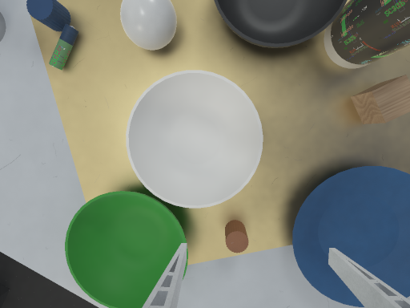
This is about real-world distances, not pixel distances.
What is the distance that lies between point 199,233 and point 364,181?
20.1 centimetres

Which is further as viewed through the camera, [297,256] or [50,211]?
[50,211]

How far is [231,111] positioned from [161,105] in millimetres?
79

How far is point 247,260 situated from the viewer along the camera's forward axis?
0.274 meters

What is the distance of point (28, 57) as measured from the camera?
0.876ft

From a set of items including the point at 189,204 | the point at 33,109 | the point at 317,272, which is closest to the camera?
the point at 189,204

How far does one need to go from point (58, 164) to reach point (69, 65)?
0.411 feet

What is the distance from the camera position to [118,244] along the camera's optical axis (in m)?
0.279

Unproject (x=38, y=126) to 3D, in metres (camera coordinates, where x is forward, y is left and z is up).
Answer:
(0.275, 0.213, 0.035)

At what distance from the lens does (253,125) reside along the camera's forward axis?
22.7cm

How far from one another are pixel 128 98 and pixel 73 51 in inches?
3.44

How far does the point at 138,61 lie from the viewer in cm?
25.8

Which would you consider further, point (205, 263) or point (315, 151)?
point (205, 263)

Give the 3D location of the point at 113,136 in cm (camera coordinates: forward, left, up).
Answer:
(26.9, 11.5, 2.2)

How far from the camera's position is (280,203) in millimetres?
263

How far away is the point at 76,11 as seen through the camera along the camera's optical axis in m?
0.257

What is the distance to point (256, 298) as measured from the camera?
0.278 metres
